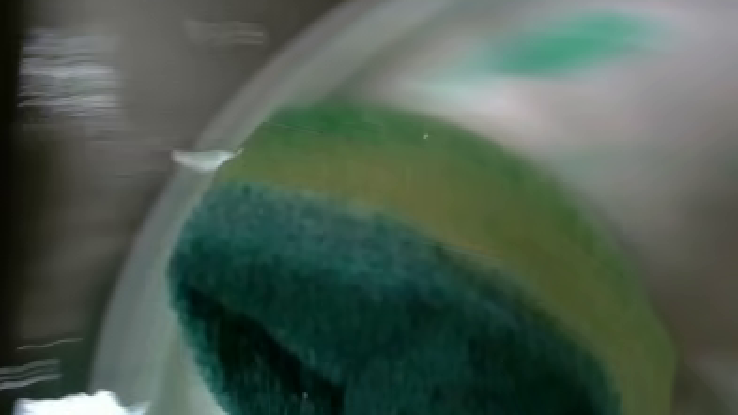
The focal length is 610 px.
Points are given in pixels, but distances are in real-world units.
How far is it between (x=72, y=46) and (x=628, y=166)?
0.322 feet

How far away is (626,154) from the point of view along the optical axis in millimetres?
107

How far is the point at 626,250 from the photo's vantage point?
111 millimetres

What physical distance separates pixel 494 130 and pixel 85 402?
9.3 centimetres

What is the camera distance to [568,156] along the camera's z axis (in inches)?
4.22

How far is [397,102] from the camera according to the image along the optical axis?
0.342ft

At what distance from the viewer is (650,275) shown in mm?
112

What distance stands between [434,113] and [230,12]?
3.8 centimetres

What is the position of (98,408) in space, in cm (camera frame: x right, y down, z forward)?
(-5.3, 3.9, 11.9)

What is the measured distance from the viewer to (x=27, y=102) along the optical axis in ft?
0.35

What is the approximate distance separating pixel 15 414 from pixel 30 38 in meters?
0.07

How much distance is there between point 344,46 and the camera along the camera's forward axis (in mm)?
104

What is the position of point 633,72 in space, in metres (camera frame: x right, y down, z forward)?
(0.046, -0.023, 0.104)

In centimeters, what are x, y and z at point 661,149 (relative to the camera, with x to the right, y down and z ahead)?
(5.2, -1.0, 10.7)

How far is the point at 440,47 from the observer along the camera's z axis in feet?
0.34

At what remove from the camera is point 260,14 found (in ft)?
0.34
